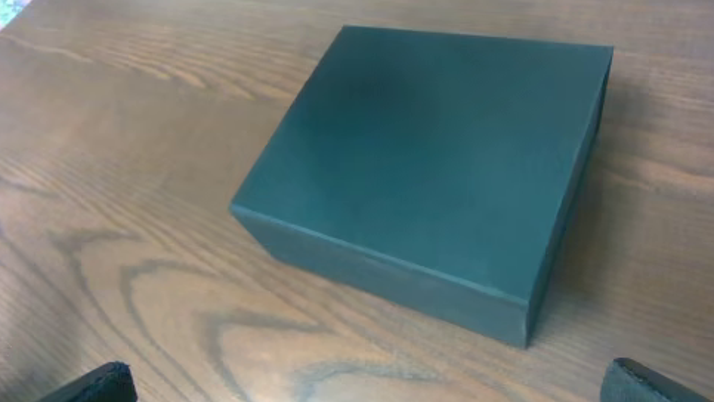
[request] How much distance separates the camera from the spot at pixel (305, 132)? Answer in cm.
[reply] 34.0 cm
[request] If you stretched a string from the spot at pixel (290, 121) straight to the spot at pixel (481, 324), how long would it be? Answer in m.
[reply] 0.191 m
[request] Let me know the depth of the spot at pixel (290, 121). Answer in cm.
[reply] 35.0 cm
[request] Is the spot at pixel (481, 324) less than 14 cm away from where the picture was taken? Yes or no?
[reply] no
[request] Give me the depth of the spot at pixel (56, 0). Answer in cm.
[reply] 79.4 cm
